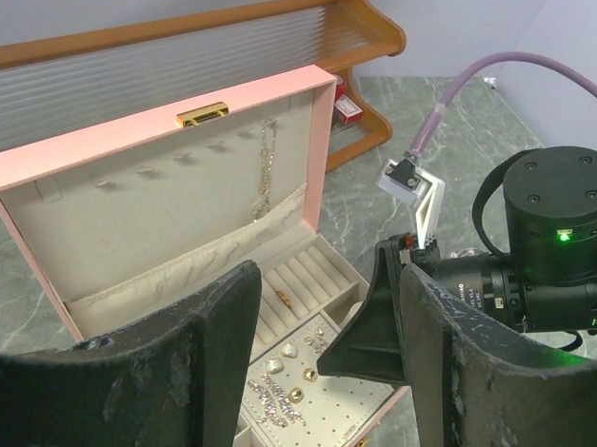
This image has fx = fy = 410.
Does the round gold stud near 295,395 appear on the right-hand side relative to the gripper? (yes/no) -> no
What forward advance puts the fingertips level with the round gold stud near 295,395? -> Estimated 0.019 m.
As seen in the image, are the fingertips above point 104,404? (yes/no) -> Yes.
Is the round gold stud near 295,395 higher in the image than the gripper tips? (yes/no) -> No.
